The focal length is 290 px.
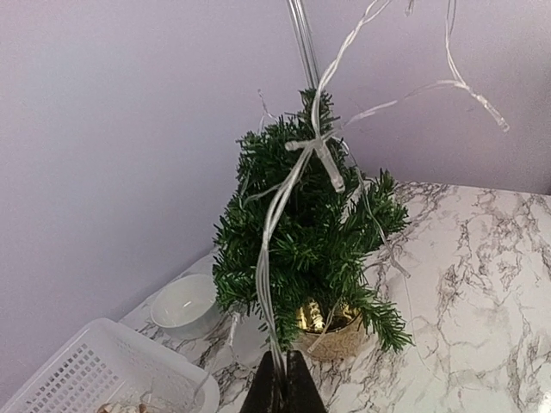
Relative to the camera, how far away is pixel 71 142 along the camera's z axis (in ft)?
1.352

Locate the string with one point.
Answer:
(265, 244)

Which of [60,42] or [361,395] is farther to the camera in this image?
[60,42]

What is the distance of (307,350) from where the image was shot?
0.328m

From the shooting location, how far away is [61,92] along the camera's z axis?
0.380 m

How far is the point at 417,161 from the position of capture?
2.458 ft

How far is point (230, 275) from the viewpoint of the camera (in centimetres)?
26.8

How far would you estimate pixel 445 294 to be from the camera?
1.200 feet

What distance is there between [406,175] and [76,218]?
2.723ft

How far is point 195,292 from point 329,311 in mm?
265

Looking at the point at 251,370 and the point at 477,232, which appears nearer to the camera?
the point at 251,370

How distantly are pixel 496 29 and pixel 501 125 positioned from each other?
0.228 meters

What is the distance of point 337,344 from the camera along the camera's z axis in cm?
30.1

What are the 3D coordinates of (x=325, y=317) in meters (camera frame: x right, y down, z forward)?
(0.046, 0.109, 0.286)

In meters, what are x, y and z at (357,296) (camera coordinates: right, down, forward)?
(0.071, 0.077, 0.254)

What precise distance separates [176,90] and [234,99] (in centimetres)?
15.3

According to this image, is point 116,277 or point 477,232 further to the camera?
point 116,277

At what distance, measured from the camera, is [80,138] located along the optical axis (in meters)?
0.424
